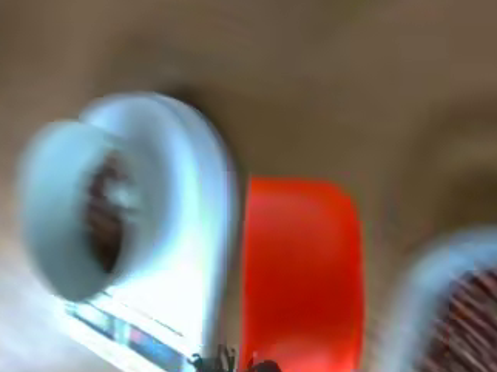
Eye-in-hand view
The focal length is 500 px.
Query: Before I do anything, I need to know how wide the scale is. Report lengths in millimeters. Leave out the unit.
Result: 153
Query: In this picture, how far from the camera is the scale? Report lengths in millimeters. Leave out the unit.
Result: 383
